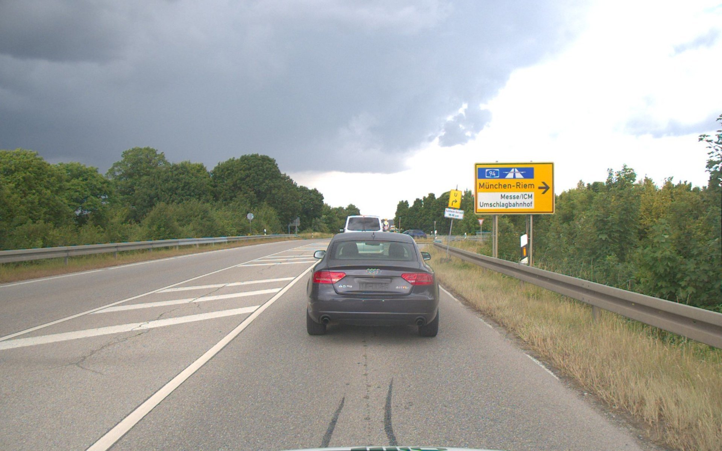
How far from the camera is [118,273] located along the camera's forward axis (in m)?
18.9

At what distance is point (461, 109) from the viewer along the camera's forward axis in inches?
720

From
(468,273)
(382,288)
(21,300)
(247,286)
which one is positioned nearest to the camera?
(382,288)

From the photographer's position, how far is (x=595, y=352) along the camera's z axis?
6471mm

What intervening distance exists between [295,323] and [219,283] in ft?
22.1

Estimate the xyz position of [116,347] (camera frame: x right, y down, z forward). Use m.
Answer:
(-3.12, 1.49, 7.55)

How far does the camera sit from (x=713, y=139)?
9.46 metres

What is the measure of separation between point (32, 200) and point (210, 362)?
194 ft

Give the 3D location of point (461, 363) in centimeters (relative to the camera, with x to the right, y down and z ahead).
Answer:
(107, 153, 687)

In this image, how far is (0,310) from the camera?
34.2 ft

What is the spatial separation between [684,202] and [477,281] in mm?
5219

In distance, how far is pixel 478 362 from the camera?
6847mm

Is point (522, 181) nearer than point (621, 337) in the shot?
No

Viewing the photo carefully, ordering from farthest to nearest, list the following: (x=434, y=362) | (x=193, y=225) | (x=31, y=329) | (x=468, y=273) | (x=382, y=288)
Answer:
1. (x=193, y=225)
2. (x=468, y=273)
3. (x=31, y=329)
4. (x=382, y=288)
5. (x=434, y=362)

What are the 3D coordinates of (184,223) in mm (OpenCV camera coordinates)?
(-12461, 99, 41466)

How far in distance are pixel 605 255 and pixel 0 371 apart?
12025 mm

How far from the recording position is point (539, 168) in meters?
18.3

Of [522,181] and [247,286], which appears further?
[522,181]

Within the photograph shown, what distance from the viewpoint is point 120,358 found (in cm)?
684

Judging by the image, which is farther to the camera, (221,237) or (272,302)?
(221,237)

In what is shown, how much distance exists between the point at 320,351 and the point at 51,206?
6099 cm

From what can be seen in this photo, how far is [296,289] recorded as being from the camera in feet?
47.5

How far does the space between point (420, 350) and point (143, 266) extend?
16.8 meters
